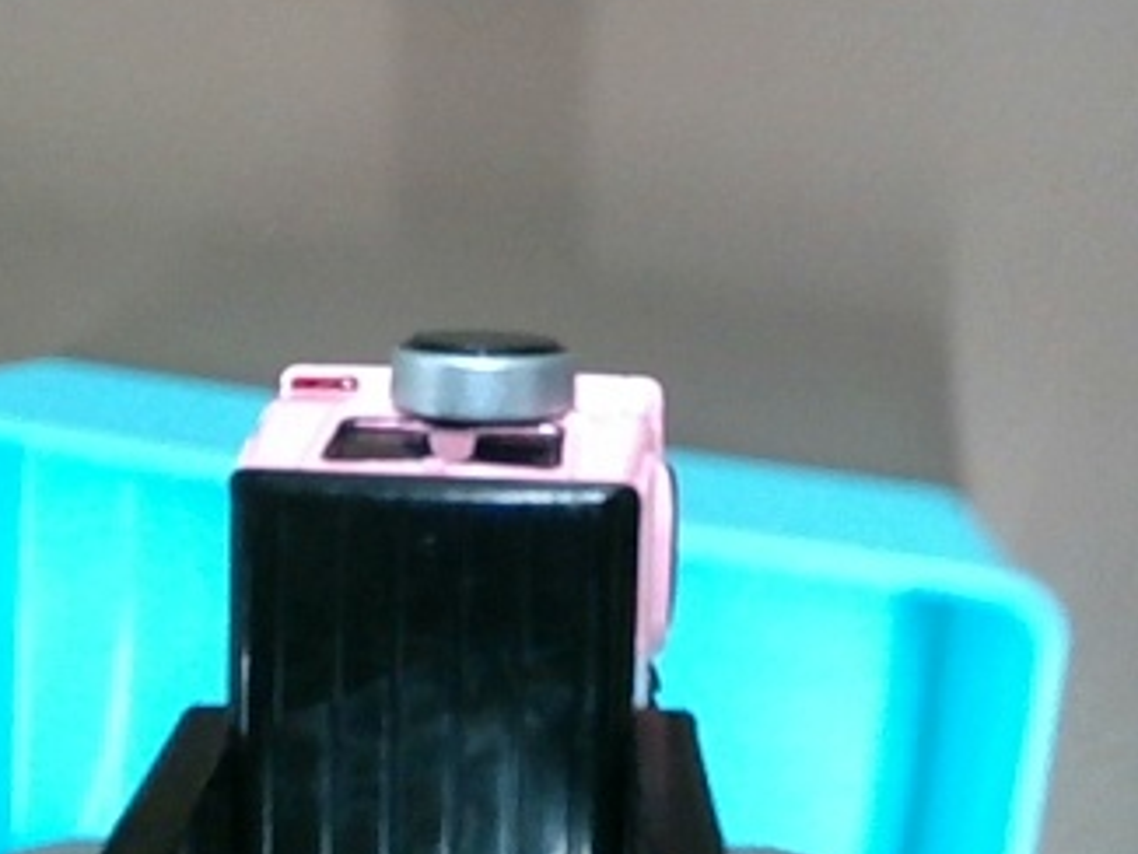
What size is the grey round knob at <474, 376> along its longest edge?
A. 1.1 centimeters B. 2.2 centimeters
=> B
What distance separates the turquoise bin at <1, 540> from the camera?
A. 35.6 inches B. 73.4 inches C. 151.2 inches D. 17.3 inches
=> D
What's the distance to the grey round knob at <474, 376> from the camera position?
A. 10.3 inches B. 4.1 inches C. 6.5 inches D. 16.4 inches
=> C
